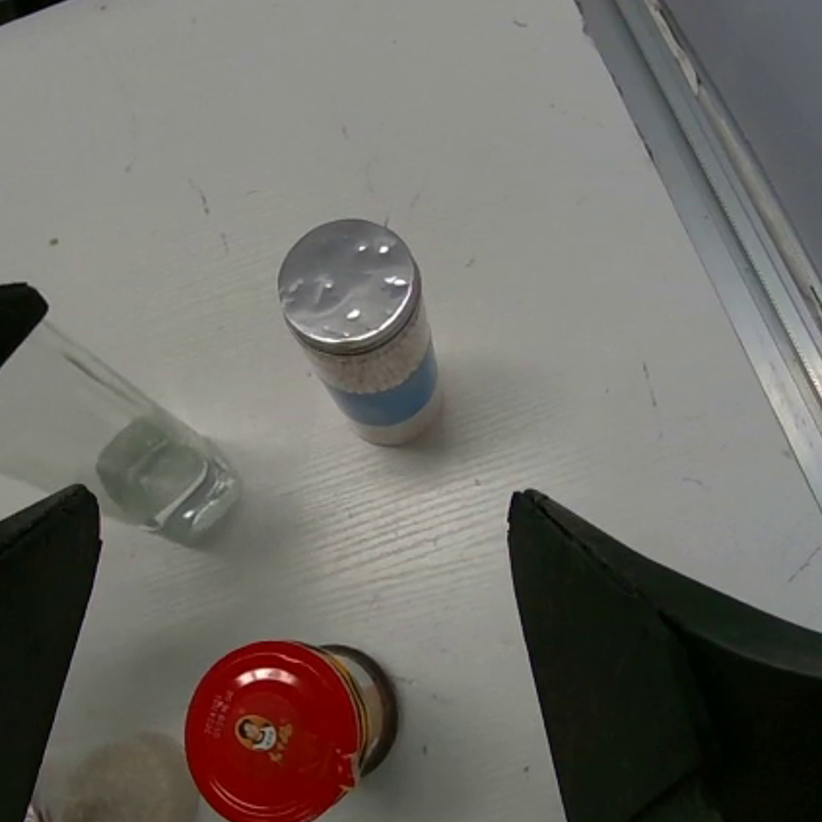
To grasp the blue-labelled white jar @ (348, 280), the gripper must open about 0.05 m.
The Euclidean distance from the blue-labelled white jar @ (348, 280) to the red-lidded jar @ (292, 719) measures 0.17 m.
